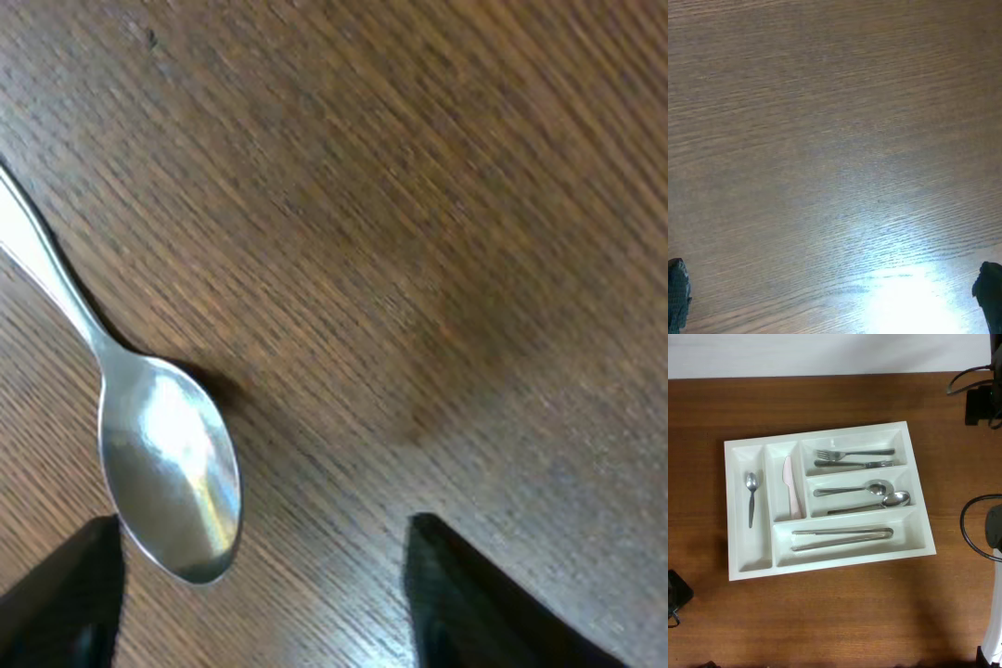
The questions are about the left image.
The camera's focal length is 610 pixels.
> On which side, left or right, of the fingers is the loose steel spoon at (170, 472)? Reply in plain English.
The side of the gripper that the loose steel spoon at (170, 472) is on is the left.
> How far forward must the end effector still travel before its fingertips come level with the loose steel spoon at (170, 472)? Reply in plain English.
Only counting the approach direction, the loose steel spoon at (170, 472) is forward of the fingertip plane by 23 millimeters.
